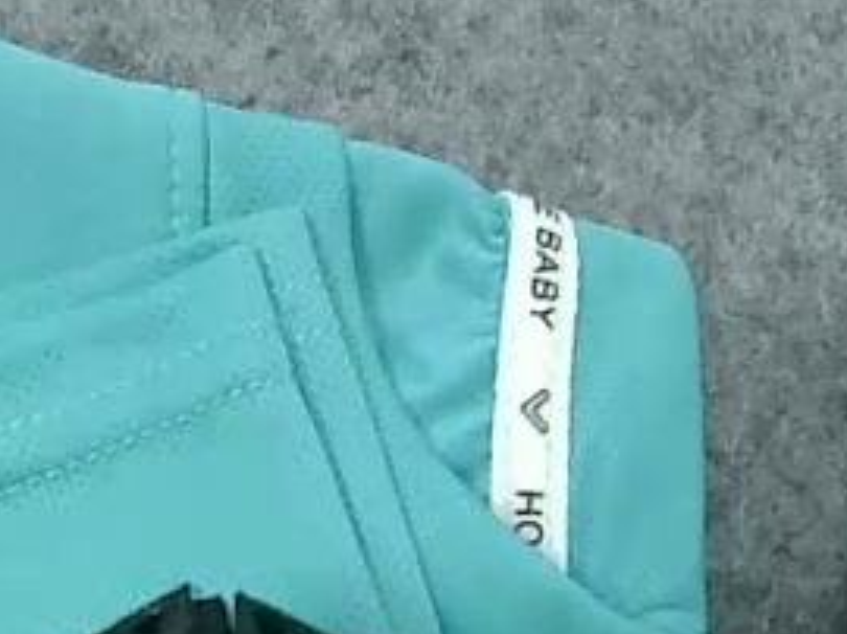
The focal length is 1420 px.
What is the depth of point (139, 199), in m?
0.177
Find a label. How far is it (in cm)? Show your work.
Pixel: (531, 384)
Edges: (495, 381), (571, 383)
Size in pixels = √((571 - 495)² + (383 - 381)²) = 76 px
True size ≈ 1.0 cm
Depth = focal length · true size / size in pixels = 1420 · 1.0 / 76 = 18.7 cm
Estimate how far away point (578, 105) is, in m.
0.216
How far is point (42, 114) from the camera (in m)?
0.175
